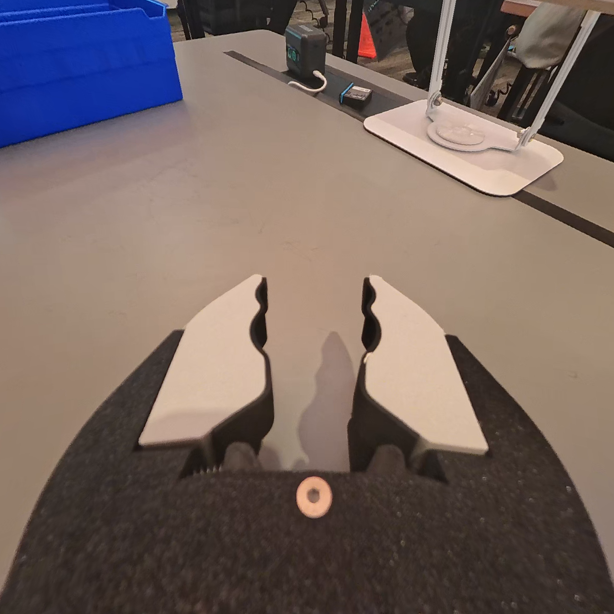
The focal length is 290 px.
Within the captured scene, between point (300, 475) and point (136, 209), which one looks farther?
point (136, 209)

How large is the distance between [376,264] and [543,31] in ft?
3.816

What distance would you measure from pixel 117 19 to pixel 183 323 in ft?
1.262

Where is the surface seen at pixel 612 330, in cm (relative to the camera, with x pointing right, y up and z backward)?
(23.0, -1.7, -20.8)

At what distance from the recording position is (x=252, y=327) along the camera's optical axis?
0.311 ft

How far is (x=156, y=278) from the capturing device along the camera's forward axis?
0.767ft

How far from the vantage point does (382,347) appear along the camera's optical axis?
8.6 cm

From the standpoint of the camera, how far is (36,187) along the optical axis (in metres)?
0.302

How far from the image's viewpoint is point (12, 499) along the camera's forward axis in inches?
5.95

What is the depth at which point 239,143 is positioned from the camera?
0.361 m

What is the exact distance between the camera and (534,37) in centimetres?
83.6

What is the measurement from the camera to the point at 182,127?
1.257 ft

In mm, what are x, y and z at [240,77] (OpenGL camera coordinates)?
(-116, 402, -493)

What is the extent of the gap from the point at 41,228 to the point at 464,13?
183.0 cm

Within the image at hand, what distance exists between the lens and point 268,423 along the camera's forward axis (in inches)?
3.09

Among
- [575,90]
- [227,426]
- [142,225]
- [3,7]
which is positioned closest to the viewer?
[227,426]

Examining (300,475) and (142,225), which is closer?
(300,475)

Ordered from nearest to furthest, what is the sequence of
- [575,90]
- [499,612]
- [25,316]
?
[499,612]
[25,316]
[575,90]

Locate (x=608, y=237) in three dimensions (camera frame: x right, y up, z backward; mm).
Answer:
(294, 68, -267)

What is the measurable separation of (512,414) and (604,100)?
116.0 cm

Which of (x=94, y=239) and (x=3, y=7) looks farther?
(x=3, y=7)

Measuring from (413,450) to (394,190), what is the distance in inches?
11.81
